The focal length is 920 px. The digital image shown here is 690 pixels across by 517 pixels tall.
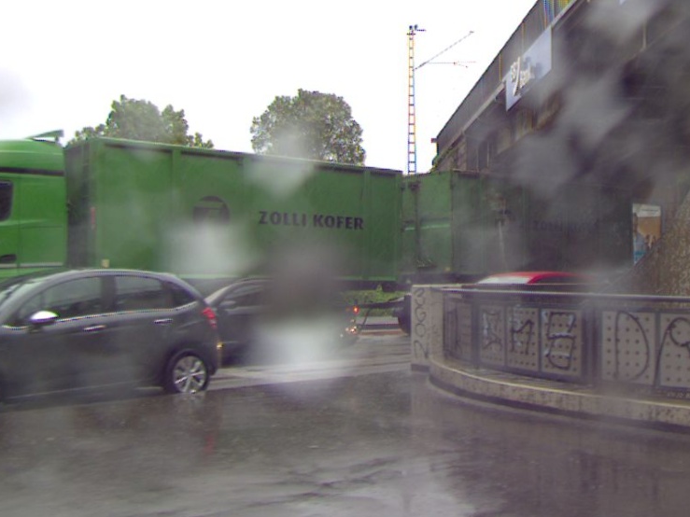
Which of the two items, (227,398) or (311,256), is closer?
(227,398)

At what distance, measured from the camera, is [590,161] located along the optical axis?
34510mm

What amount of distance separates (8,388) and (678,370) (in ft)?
21.4

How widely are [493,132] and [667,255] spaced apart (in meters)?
20.9

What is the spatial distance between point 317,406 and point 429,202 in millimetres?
5887

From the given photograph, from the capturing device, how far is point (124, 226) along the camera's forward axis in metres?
17.0

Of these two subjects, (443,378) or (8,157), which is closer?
(443,378)

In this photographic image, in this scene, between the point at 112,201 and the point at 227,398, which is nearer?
the point at 227,398

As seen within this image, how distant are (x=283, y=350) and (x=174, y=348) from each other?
17.8ft

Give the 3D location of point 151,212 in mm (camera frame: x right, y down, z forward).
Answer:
(-3539, -821, 17349)

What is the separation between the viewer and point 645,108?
76.4 feet

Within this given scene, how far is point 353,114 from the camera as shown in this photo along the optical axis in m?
72.3

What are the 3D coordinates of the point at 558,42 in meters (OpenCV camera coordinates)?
(4.55, -4.41, 19.13)

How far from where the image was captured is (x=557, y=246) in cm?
2399

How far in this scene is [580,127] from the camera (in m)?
28.7

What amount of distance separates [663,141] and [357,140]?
138 feet

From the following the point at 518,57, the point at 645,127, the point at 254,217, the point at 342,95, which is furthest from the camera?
the point at 342,95

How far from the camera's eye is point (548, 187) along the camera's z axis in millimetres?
23841

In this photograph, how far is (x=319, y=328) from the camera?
16374 mm

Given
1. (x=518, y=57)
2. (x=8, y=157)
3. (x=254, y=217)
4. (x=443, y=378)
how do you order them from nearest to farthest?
(x=443, y=378), (x=8, y=157), (x=254, y=217), (x=518, y=57)

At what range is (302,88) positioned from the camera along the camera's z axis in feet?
238

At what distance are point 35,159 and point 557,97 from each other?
12363 millimetres

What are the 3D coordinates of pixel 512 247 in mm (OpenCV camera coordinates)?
(4251, -264, 22993)
